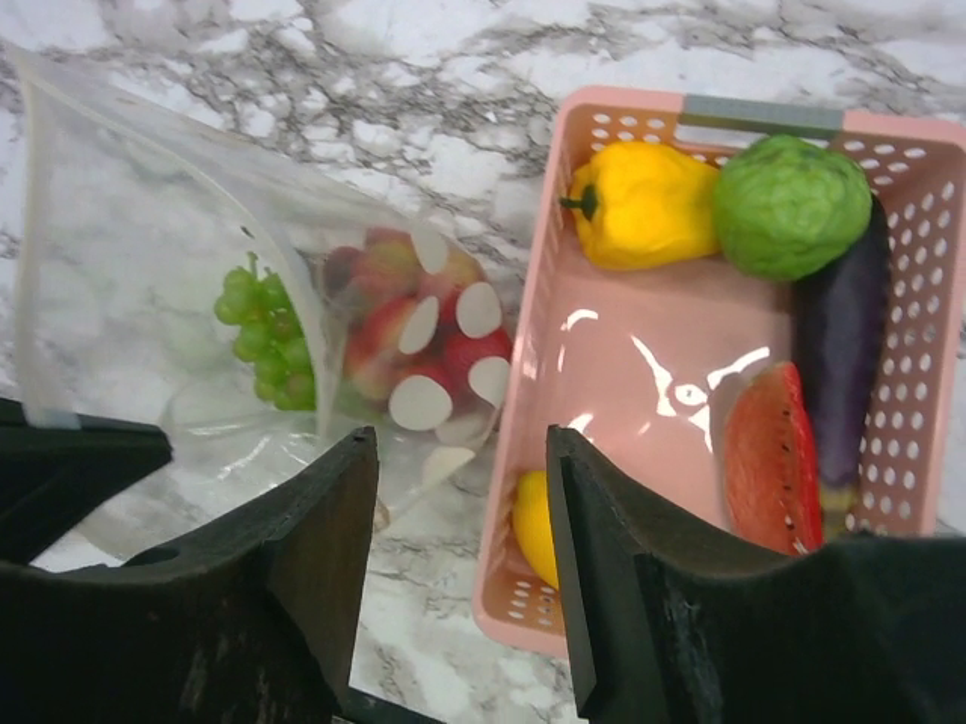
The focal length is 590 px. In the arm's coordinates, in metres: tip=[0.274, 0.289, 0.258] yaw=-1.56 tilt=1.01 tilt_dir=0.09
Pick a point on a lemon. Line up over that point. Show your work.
Lemon: at (532, 509)
Spot straight below the gripper: (532, 444)
Gap right in the picture ≈ 0.003 m
Gap up in the picture ≈ -0.035 m
Picture right, in the arm's axes = (cos(yaw), sin(yaw)) = (cos(-1.56), sin(-1.56)) = (0.011, -1.000)
Picture up, in the arm's axes = (-sin(yaw), cos(yaw)) = (1.000, 0.011)
Move = gap right · picture right + gap up · picture up = 0.003 · (0.011, -1.000) + (-0.035) · (1.000, 0.011) = (-0.035, -0.003) m
Target = tip + move = (0.274, 0.289) + (-0.035, -0.003) = (0.239, 0.286) m
Length of the move = √((-0.035)² + (-0.003)²) = 0.035 m
Lined up before the move (within 0.02 m)? 0.035 ≥ 0.02, so no
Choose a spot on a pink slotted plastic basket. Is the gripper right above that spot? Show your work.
Pink slotted plastic basket: at (636, 358)
Spot straight below the gripper: (532, 444)
Gap right in the picture ≈ 0.068 m
Gap up in the picture ≈ 0.054 m
Picture right, in the arm's axes = (cos(yaw), sin(yaw)) = (cos(-1.56), sin(-1.56)) = (0.011, -1.000)
Picture up, in the arm's axes = (-sin(yaw), cos(yaw)) = (1.000, 0.011)
Move = gap right · picture right + gap up · picture up = 0.068 · (0.011, -1.000) + 0.054 · (1.000, 0.011) = (0.055, -0.067) m
Target = tip + move = (0.274, 0.289) + (0.055, -0.067) = (0.329, 0.222) m
Length of the move = √(0.055² + (-0.067)²) = 0.087 m
Lined up (within 0.02 m)? 0.087 ≥ 0.02, so no
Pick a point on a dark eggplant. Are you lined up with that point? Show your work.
Dark eggplant: at (839, 302)
Spot straight below the gripper: (532, 444)
Gap right in the picture ≈ 0.175 m
Gap up in the picture ≈ 0.074 m
Picture right, in the arm's axes = (cos(yaw), sin(yaw)) = (cos(-1.56), sin(-1.56)) = (0.011, -1.000)
Picture up, in the arm's axes = (-sin(yaw), cos(yaw)) = (1.000, 0.011)
Move = gap right · picture right + gap up · picture up = 0.175 · (0.011, -1.000) + 0.074 · (1.000, 0.011) = (0.076, -0.174) m
Target = tip + move = (0.274, 0.289) + (0.076, -0.174) = (0.350, 0.115) m
Length of the move = √(0.076² + (-0.174)²) = 0.190 m
Lined up (within 0.02 m)? 0.190 ≥ 0.02, so no
